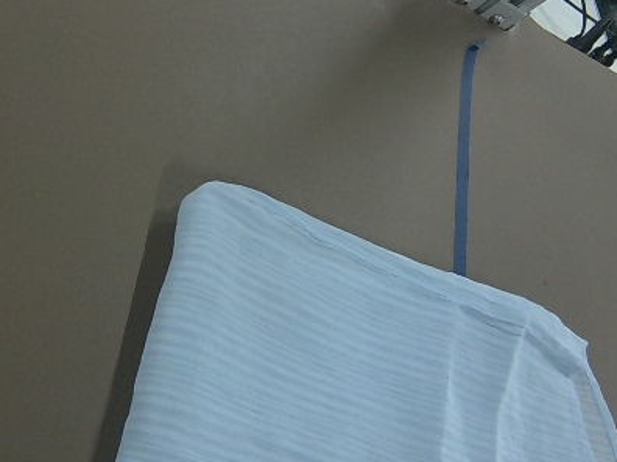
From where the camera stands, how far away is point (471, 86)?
51.3cm

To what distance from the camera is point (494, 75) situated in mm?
531

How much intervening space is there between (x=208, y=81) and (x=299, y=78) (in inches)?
2.47

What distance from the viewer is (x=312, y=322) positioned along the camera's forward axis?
0.384 m

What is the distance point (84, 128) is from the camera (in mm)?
344

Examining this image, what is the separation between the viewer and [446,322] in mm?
436

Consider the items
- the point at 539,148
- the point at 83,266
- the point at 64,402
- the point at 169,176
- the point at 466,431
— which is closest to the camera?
the point at 64,402

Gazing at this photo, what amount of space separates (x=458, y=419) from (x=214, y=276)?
16.2 centimetres

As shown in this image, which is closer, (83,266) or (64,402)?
(64,402)

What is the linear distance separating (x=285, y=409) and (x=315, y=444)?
0.022m

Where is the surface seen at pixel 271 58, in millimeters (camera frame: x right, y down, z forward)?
(-21, -102, 422)

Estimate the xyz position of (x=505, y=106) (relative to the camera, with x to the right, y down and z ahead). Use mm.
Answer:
(140, -89, 527)

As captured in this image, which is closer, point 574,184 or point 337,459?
point 337,459

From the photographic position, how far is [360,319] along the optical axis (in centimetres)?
40.2

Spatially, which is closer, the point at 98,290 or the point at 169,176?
the point at 98,290

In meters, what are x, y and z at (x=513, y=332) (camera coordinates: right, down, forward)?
(0.125, 0.061, 0.464)

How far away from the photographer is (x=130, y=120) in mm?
359

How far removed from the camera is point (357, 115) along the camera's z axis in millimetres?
446

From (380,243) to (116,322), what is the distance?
0.549 ft

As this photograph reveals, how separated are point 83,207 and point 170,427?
108 mm

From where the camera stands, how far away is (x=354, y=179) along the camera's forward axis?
0.430 m

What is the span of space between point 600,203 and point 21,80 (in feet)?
1.373

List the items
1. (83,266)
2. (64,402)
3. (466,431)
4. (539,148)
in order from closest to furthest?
(64,402) → (83,266) → (466,431) → (539,148)
